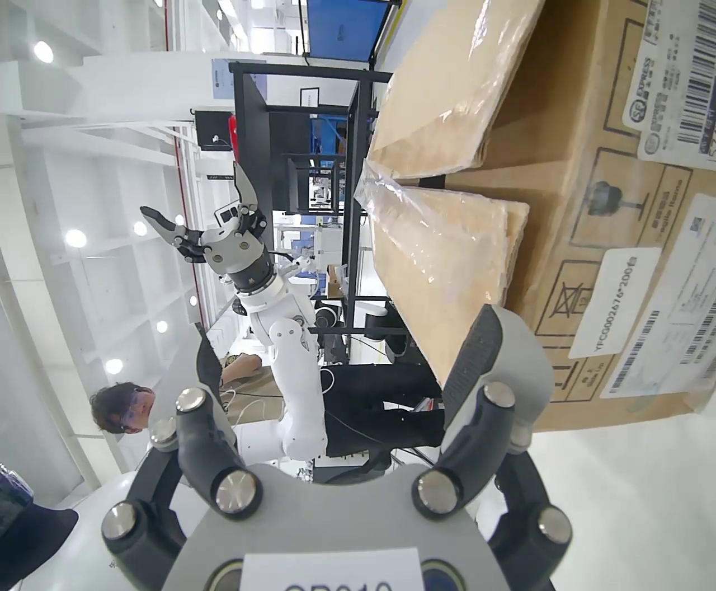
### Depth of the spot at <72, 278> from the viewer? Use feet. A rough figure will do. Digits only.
11

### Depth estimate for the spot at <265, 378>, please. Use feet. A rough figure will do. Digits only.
4

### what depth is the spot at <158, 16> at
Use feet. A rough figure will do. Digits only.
12

